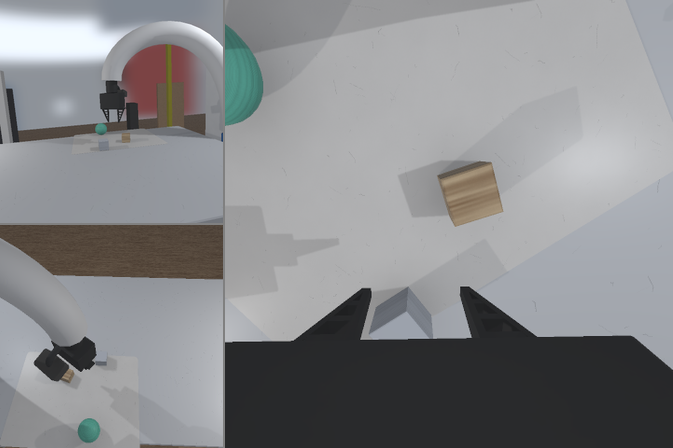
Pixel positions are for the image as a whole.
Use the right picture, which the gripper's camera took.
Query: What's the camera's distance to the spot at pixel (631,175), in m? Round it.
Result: 0.20 m
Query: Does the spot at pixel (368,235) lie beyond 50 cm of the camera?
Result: no
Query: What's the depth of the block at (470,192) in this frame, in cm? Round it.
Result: 15 cm
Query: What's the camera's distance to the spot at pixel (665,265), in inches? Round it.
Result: 9 in
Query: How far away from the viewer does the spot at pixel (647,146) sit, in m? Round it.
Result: 0.19 m
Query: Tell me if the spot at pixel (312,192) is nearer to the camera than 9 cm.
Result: no
